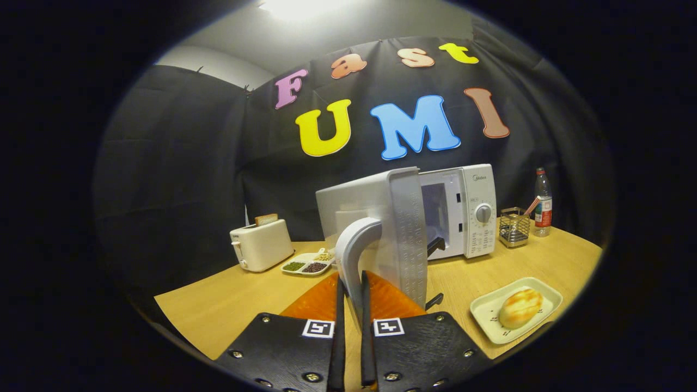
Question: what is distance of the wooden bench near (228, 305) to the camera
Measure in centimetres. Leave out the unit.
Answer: 27.3

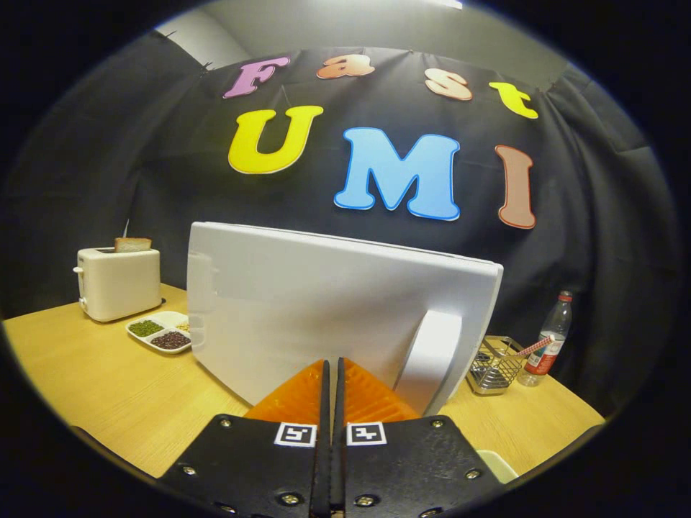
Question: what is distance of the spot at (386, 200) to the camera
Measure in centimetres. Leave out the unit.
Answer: 58.3

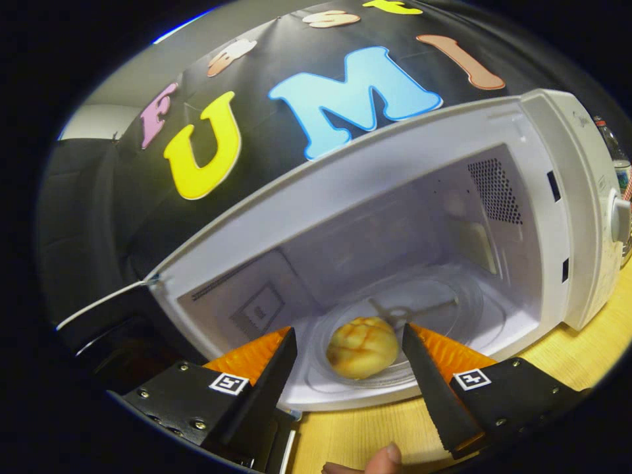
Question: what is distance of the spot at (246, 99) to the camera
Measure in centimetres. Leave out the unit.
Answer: 44.2

